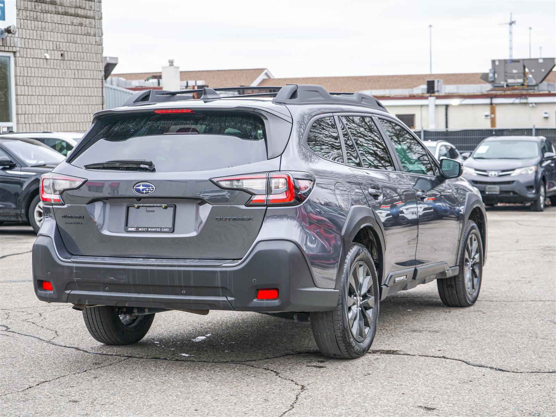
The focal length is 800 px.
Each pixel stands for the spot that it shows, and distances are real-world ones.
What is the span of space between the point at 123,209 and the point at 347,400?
179 cm

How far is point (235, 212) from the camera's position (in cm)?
474

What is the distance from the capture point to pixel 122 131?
5.27m

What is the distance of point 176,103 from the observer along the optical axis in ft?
17.6

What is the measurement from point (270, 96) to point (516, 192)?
45.9 ft

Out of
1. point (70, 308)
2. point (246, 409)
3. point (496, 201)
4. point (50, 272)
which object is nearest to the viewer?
point (246, 409)

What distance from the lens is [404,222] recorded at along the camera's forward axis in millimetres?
6133

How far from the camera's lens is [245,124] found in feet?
16.5

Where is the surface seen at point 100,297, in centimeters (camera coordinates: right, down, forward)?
(-110, 55, 500)

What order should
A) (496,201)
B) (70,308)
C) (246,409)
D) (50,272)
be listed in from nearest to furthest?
(246,409) → (50,272) → (70,308) → (496,201)

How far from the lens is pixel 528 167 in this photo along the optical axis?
18.9 metres

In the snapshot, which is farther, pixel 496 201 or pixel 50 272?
pixel 496 201

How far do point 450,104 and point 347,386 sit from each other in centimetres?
4007

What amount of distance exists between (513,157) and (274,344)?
50.0 feet

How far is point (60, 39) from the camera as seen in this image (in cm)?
2273

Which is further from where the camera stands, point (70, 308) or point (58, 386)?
point (70, 308)

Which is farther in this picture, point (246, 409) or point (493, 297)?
point (493, 297)

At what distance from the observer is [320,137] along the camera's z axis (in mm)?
5398

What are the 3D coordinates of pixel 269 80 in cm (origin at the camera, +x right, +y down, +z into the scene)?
(-63, -997, 6250)

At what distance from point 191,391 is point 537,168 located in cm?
1587

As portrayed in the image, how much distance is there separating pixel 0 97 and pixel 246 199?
18169 mm

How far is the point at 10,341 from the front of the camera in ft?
19.7

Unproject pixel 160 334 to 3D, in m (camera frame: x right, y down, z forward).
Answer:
(-0.92, 0.99, 6.29)
